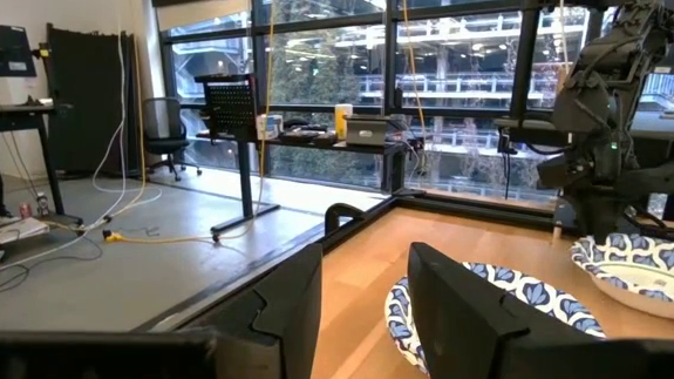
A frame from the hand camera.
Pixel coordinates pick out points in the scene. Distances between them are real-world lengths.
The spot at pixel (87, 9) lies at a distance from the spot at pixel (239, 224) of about 2.710 m.
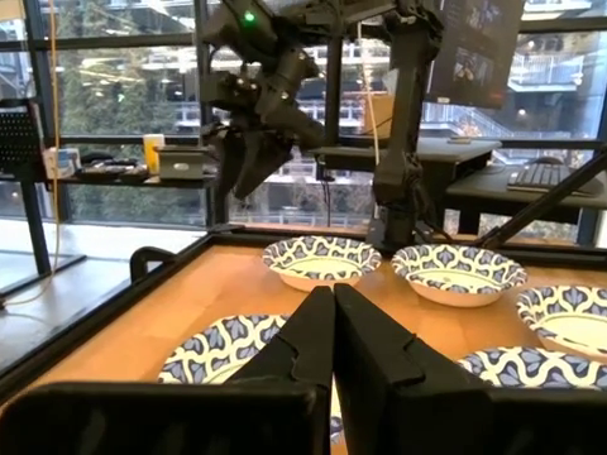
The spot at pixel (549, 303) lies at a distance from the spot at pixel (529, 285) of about 0.134 m.
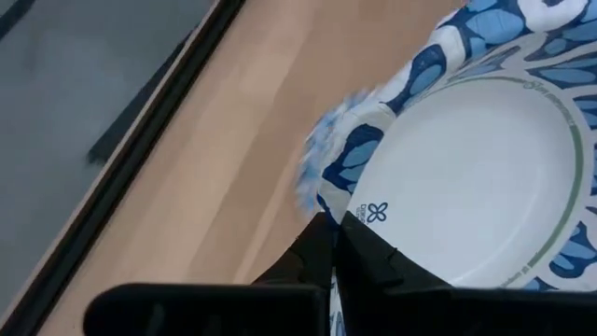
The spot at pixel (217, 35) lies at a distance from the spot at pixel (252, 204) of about 0.222 m.
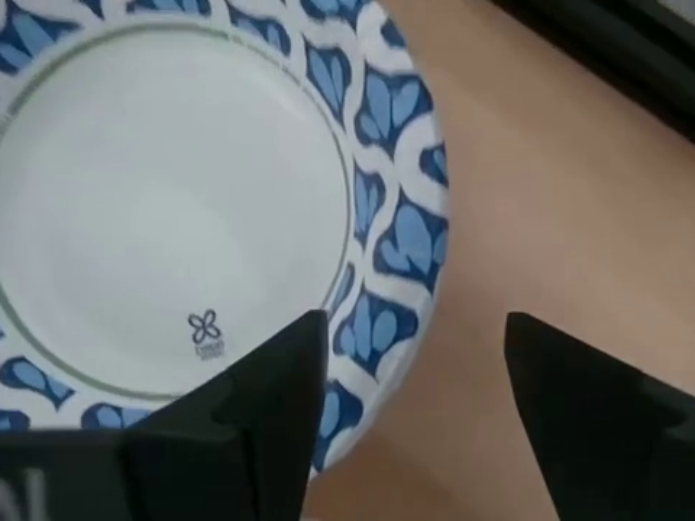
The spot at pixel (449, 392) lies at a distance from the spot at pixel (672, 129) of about 0.120 m.
